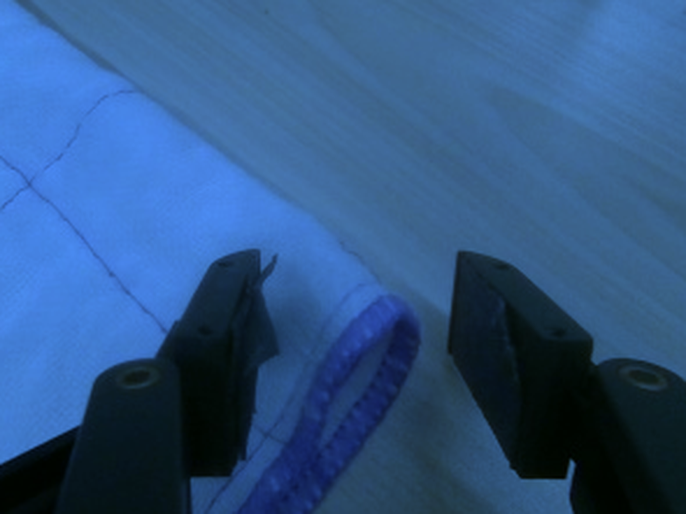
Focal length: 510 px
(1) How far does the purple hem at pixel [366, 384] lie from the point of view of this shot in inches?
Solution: 4.3 inches.
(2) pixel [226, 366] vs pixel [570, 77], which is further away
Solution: Pixel [570, 77].
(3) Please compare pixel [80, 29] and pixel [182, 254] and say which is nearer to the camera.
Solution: Pixel [182, 254].
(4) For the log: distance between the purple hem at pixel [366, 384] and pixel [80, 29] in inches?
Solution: 5.4 inches.
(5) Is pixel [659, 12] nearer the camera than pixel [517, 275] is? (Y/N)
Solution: N.
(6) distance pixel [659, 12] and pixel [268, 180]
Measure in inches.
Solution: 5.2 inches.
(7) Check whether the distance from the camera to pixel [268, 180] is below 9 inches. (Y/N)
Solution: Y.
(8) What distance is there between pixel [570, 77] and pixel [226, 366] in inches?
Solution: 5.3 inches.
